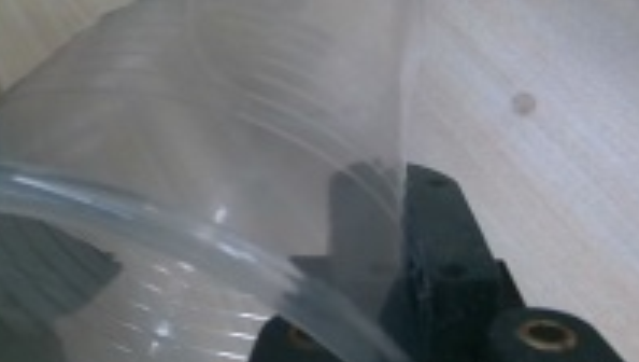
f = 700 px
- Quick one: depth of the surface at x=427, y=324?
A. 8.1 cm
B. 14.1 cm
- A
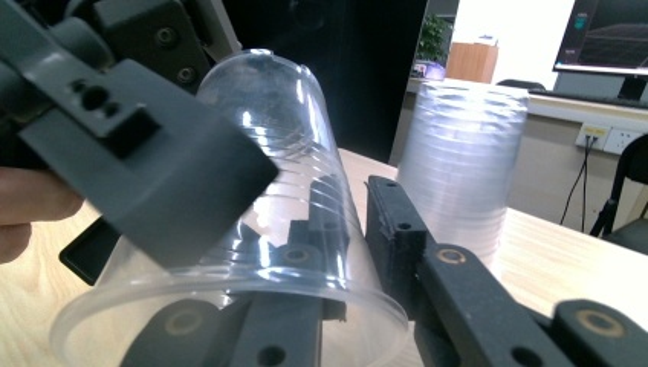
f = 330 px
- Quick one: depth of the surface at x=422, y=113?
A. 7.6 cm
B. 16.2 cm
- B
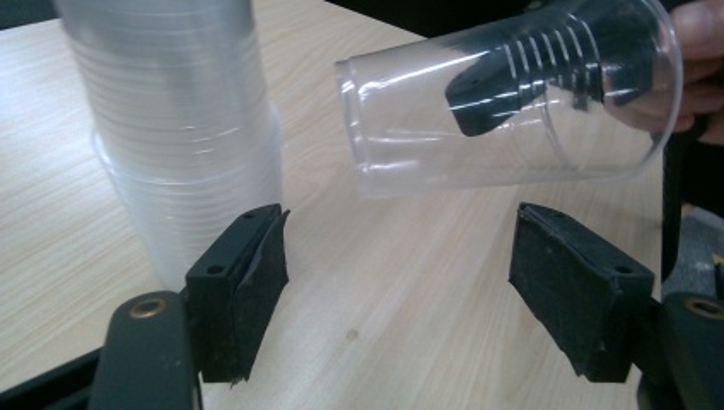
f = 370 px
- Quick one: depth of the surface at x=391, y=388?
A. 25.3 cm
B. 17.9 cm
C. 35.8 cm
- B
